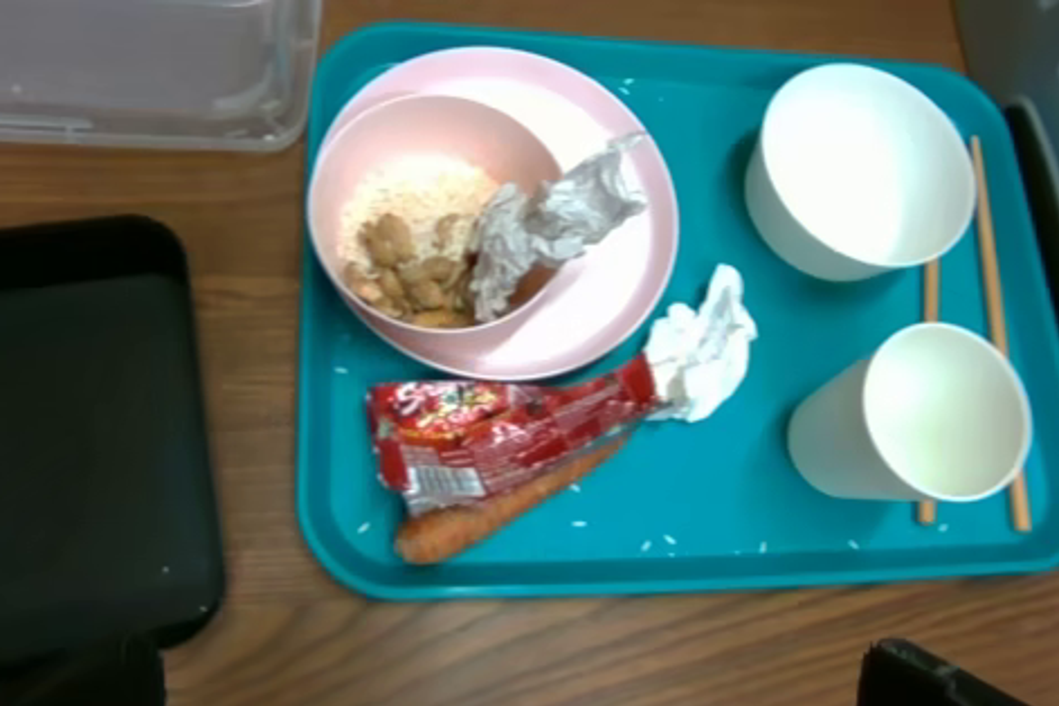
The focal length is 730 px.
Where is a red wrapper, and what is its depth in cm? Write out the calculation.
Location: (473, 437)
Edges: (379, 452), (644, 414)
Apparent size = sqrt((644 - 379)^2 + (452 - 414)^2) = 268 px
Physical size ≈ 12.1 cm
Depth = focal length * physical size / apparent size = 730 * 12.1 / 268 = 33.0 cm
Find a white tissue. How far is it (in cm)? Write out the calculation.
Location: (698, 349)
Edges: (668, 315), (733, 389)
Apparent size = sqrt((733 - 668)^2 + (389 - 315)^2) = 98 px
Physical size ≈ 5.0 cm
Depth = focal length * physical size / apparent size = 730 * 5.0 / 98 = 37.2 cm
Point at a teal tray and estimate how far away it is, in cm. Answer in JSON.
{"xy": [698, 516], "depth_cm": 36.5}
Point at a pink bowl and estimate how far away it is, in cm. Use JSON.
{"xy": [417, 124], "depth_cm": 35.2}
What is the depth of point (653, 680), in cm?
34.3
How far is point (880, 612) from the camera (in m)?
0.369
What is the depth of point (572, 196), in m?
0.302
